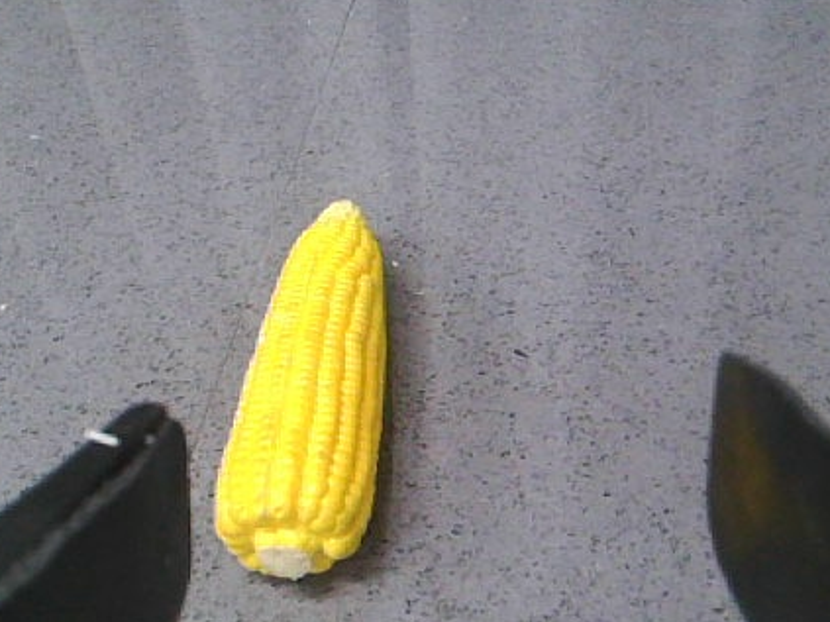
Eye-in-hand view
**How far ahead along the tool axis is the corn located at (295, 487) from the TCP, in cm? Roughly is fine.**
15 cm

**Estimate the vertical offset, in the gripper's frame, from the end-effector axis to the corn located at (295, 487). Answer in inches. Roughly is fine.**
5 in down

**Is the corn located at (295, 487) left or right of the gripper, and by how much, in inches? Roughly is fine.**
2 in to the left

